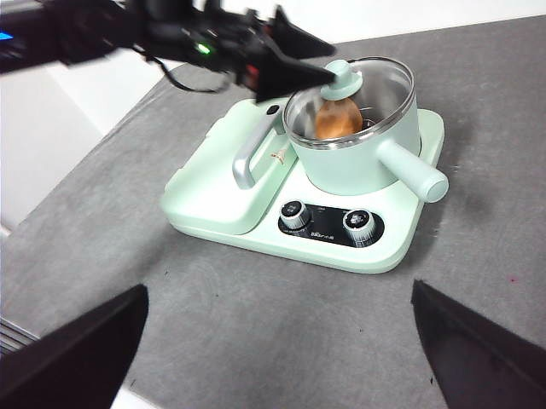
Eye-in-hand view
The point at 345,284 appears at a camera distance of 18 inches.
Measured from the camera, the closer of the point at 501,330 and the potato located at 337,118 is the point at 501,330.
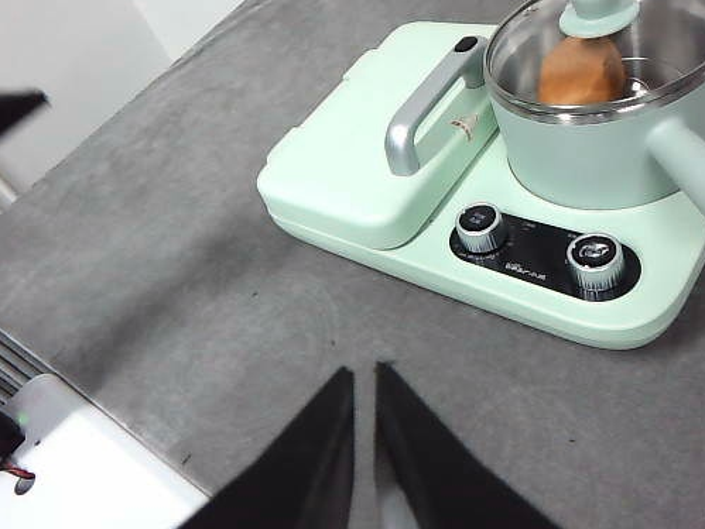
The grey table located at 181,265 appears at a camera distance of 26 inches.
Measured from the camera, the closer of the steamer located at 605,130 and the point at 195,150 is the steamer located at 605,130.
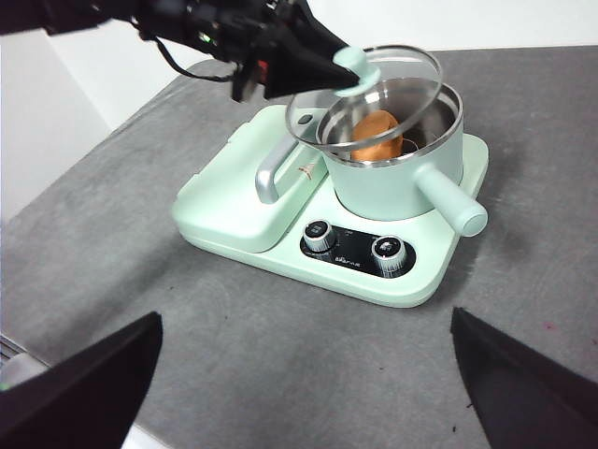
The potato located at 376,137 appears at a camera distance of 17 inches.
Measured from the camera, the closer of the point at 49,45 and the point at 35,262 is the point at 35,262.
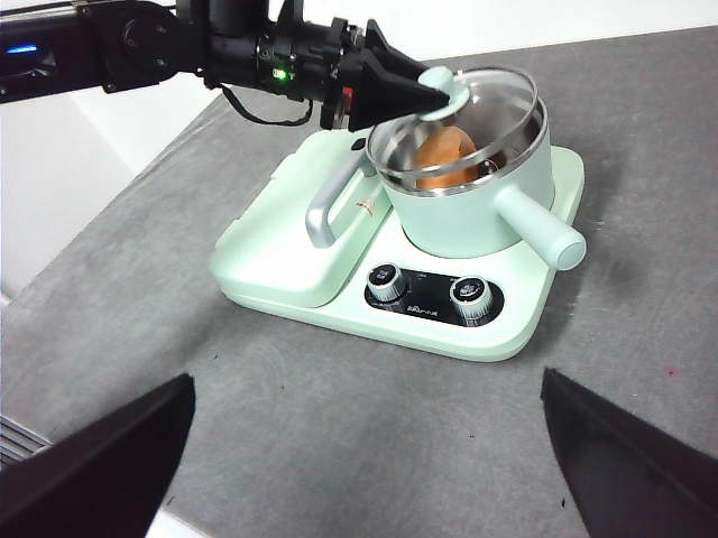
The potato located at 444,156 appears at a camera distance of 18 inches.
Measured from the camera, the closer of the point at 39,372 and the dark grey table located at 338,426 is the dark grey table located at 338,426.
